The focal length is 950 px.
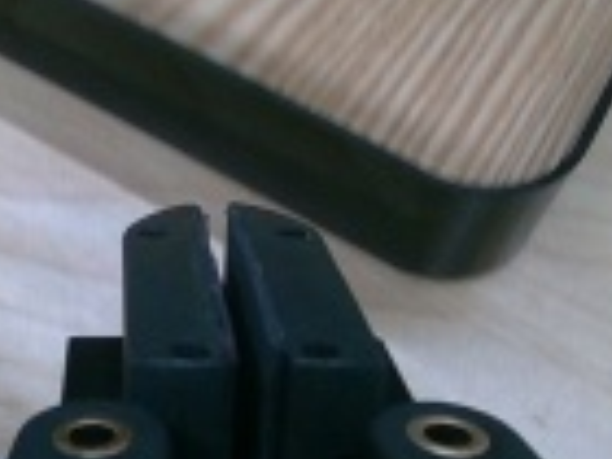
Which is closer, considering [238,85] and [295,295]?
[295,295]

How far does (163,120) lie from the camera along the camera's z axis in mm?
185

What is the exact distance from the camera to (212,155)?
186 mm

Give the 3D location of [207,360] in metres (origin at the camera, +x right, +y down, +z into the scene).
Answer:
(-0.008, 0.011, 0.079)

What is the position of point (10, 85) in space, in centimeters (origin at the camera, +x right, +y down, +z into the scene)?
(-6.3, -3.1, 19.6)

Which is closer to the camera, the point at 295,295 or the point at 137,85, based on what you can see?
the point at 295,295

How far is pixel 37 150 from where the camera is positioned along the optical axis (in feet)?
0.617

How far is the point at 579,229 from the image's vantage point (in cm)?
19.1

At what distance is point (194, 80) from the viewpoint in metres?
0.170

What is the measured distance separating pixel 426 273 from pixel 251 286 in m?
0.093

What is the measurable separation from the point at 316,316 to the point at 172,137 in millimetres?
111

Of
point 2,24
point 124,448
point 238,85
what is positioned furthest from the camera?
point 2,24

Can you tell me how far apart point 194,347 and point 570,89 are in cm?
13.9

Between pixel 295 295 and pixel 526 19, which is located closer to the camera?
pixel 295 295

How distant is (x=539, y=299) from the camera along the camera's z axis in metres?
0.182

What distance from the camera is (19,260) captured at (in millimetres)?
174

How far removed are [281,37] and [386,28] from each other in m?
0.022

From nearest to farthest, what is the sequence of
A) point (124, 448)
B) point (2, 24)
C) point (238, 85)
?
point (124, 448), point (238, 85), point (2, 24)

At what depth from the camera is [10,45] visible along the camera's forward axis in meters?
0.194

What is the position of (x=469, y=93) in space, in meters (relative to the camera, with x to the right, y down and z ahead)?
(0.031, -0.027, 0.196)

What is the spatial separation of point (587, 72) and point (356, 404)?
5.57 inches

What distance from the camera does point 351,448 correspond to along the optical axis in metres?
0.078

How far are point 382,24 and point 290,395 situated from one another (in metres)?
0.139
